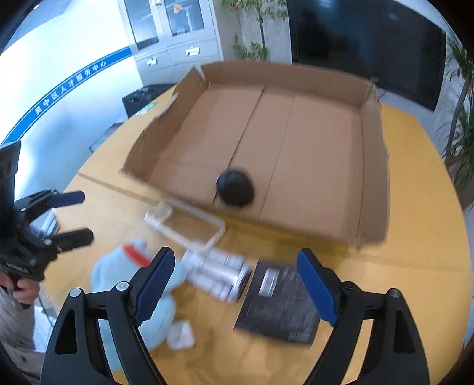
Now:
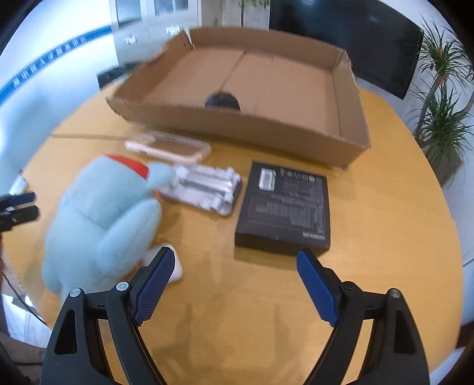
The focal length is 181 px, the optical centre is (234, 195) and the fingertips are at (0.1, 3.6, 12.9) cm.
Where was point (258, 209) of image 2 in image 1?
[255, 313]
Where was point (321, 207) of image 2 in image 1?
[314, 311]
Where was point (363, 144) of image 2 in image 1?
[379, 242]
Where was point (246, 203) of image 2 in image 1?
[247, 303]
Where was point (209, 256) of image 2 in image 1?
[216, 331]
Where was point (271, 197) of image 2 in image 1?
[268, 302]
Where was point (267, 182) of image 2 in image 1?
[268, 287]
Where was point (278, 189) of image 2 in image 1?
[276, 294]
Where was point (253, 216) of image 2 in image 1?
[249, 320]
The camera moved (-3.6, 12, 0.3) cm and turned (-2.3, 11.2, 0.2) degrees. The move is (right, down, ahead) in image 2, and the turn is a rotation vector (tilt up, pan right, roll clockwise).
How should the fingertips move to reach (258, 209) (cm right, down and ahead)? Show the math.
Same point in image 1: (255, 313)
Lens distortion: too large to triangulate
Depth by eye ≈ 18.0 cm
Right of the camera = (x − centre x) × depth ÷ focal length = (258 − 234) × 18.0 ÷ 181 = 2.4 cm
Down from the camera = (y − centre y) × depth ÷ focal length = (209 − 195) × 18.0 ÷ 181 = 1.4 cm
Offset = (right, down, depth) − fingertips = (2.4, 1.4, 18.0) − (0.1, 3.6, 12.9) = (2.3, -2.2, 5.1) cm
Between the fingers? no
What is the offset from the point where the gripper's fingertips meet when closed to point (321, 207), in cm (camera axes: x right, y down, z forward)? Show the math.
Same point in image 1: (314, 311)
Lens distortion: too large to triangulate
Depth by eye ≈ 18.4 cm
Right of the camera ≈ 9.7 cm
Down from the camera ≈ 1.3 cm
Offset = (right, down, depth) − fingertips = (9.7, 1.3, 18.4) − (0.1, 3.6, 12.9) = (9.6, -2.3, 5.5) cm
Between the fingers? no
